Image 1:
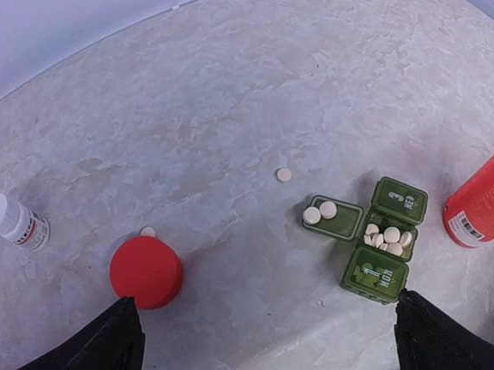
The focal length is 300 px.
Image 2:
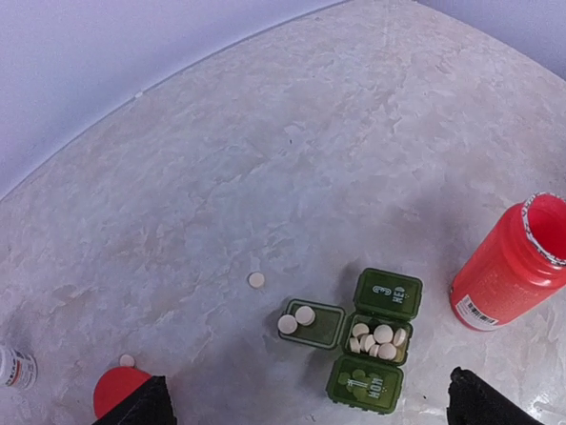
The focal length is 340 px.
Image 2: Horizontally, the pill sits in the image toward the right.
